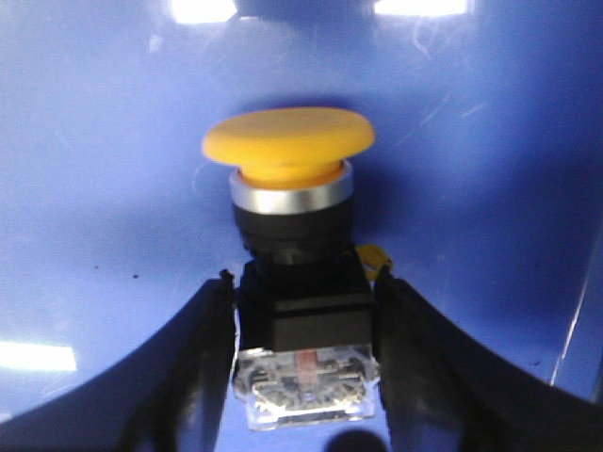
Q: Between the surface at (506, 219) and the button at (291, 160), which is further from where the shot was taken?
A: Looks like the surface at (506, 219).
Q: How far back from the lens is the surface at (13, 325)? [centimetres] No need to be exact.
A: Roughly 15 cm from the viewpoint.
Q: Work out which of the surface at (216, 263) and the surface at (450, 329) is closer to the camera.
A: The closer one is the surface at (450, 329).
